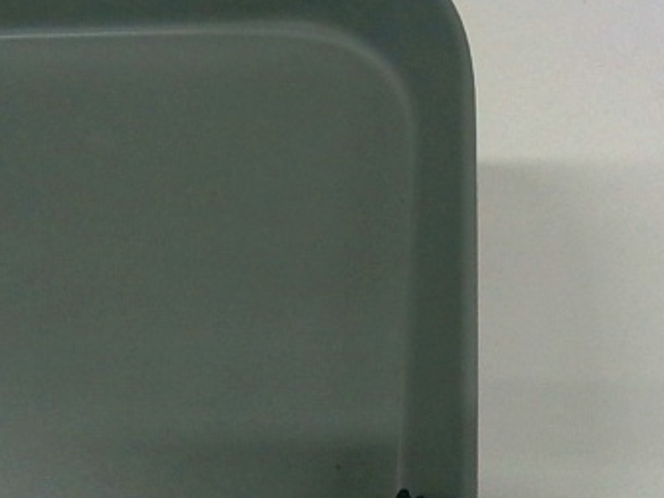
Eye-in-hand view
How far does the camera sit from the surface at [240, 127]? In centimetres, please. Approximately 13.9 cm.
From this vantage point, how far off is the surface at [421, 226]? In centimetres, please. Approximately 12.5 cm.
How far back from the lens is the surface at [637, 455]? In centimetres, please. Approximately 15.8 cm.
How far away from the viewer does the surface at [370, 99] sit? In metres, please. Approximately 0.140 m.
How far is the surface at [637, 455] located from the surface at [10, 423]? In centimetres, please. Approximately 12.0 cm.
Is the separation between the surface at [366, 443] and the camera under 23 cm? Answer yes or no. Yes.
